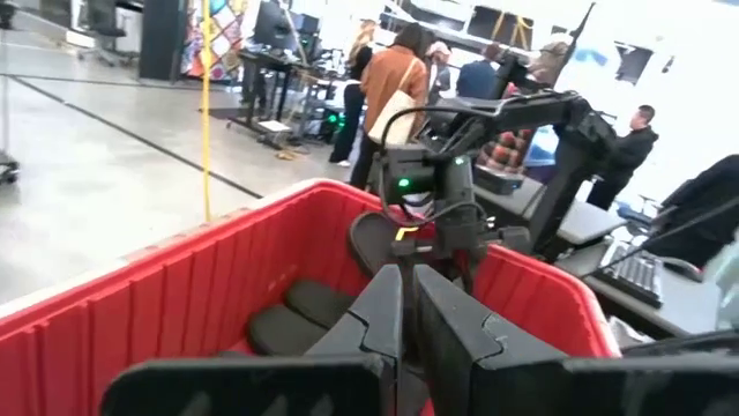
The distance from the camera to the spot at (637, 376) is 0.04 m.
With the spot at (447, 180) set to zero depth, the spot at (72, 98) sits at 3.35 m.
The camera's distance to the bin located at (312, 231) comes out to 0.60 m.
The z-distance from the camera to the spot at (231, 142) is 4.04 m.
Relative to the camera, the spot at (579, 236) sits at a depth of 1.03 m.
